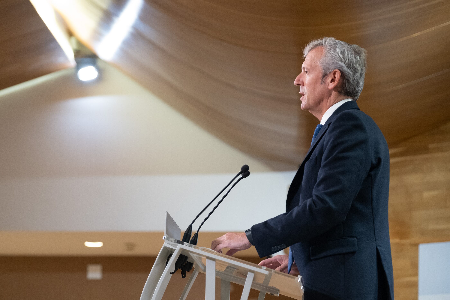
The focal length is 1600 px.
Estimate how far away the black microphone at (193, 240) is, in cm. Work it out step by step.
Opposite edges: (243, 165), (178, 269)
True size parallel to the image plane ≈ 37.4 cm
Apparent size = √((243 − 178)² + (269 − 165)²) = 123 px
Distance = focal length × true size ÷ apparent size = 1600 × 37.4 ÷ 123 = 486.5 cm
